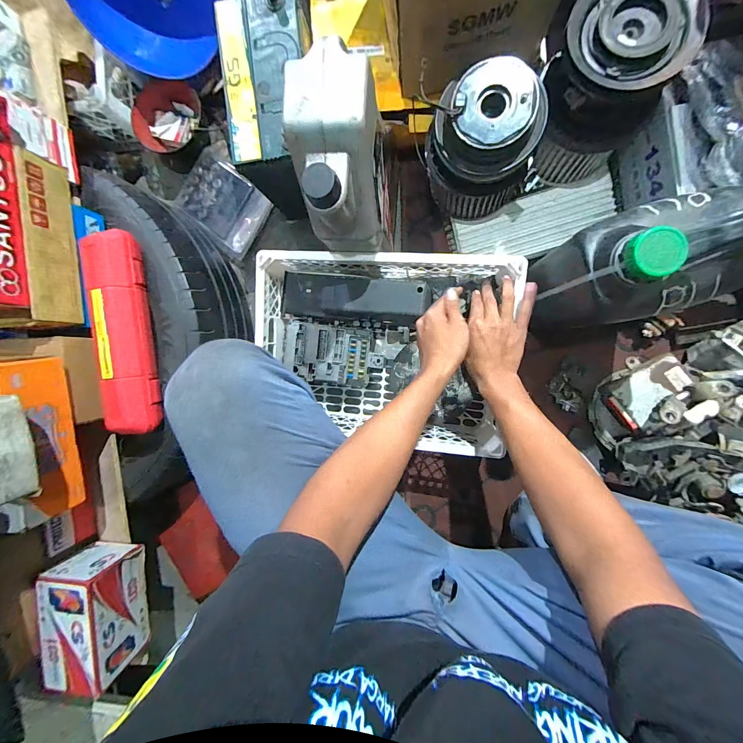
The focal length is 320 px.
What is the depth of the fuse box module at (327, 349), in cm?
61.5
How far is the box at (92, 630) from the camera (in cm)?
51.5
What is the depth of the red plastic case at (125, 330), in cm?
48.8
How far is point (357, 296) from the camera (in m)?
0.57
